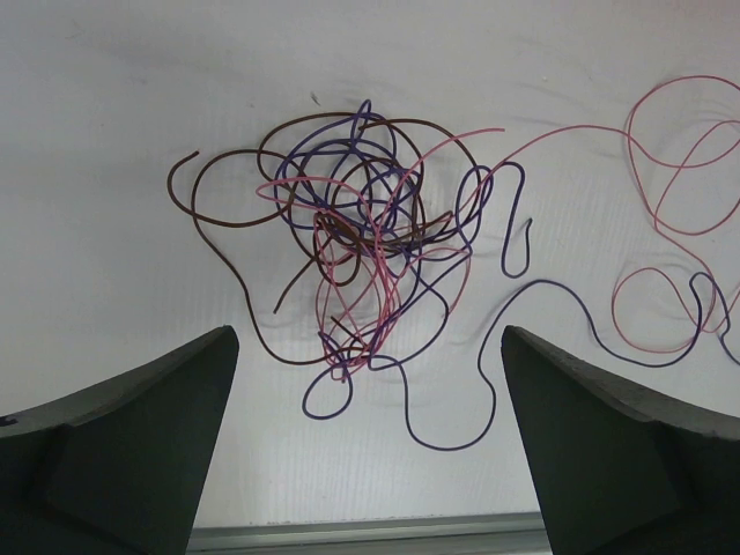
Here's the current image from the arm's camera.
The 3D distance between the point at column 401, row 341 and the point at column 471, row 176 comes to eleven centimetres.
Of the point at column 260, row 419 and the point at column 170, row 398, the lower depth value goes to the point at column 170, row 398.
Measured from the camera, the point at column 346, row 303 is twenty-seven centimetres away.
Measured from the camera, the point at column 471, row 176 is twenty-seven centimetres away.
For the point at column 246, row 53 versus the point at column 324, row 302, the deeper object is the point at column 324, row 302.
